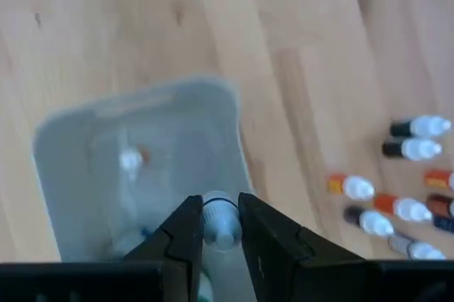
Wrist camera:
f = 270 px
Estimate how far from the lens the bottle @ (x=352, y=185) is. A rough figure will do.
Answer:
The depth is 23 cm.
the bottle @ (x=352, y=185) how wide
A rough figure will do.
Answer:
Close to 2 cm.
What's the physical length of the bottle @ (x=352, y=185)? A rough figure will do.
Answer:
4 cm, roughly.
